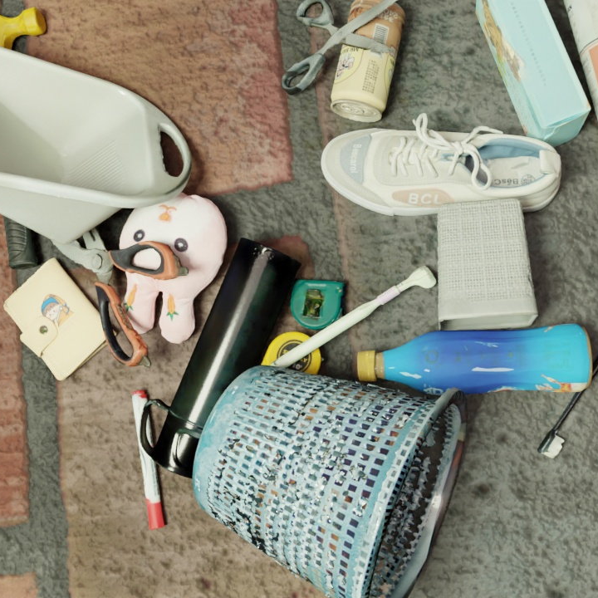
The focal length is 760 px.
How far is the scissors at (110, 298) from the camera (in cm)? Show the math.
Edge pixels: (74, 240), (140, 364)
Actual size across the view ≈ 14.7 cm
Size in the image = √((140 - 74)² + (364 - 240)²) = 140 px
Depth = focal length × actual size / size in the image = 760 × 14.7 / 140 = 79.8 cm
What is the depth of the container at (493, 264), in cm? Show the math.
Edge pixels: (487, 200), (487, 329)
Actual size across the view ≈ 12.5 cm
Size in the image = 329 - 200 = 129 px
Depth = focal length × actual size / size in the image = 760 × 12.5 / 129 = 73.6 cm
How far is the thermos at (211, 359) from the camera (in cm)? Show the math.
Edge pixels: (278, 251), (158, 464)
Actual size across the view ≈ 25.0 cm
Size in the image = √((278 - 158)² + (464 - 251)²) = 244 px
Depth = focal length × actual size / size in the image = 760 × 25.0 / 244 = 77.9 cm
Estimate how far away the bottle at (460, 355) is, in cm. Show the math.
Edge pixels: (356, 360), (593, 357)
Actual size across the view ≈ 23.0 cm
Size in the image = √((593 - 356)² + (360 - 357)²) = 237 px
Depth = focal length × actual size / size in the image = 760 × 23.0 / 237 = 73.8 cm
